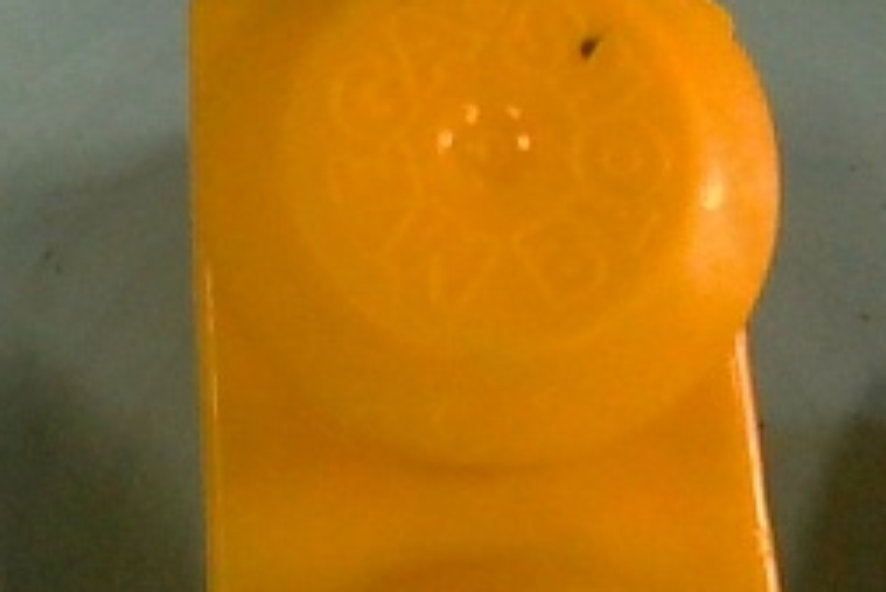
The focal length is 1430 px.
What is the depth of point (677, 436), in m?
0.077
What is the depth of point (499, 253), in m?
0.070
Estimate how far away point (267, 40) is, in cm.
7.3
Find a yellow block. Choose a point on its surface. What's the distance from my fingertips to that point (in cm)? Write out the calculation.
Where the fingertips would meet: pixel (389, 419), depth ≈ 10.0 cm
Yellow block: pixel (485, 141), depth ≈ 7.1 cm
Ahead = object depth - fingertip depth = 7.1 - 10.0 = -2.9 cm
Right of the fingertips ≈ 0.2 cm
Down from the fingertips ≈ -2.0 cm
Total distance = sqrt(ahead^2 + right^2 + down^2) = sqrt((-2.9)^2 + 0.2^2 + (-2.0)^2) = 3.5 cm
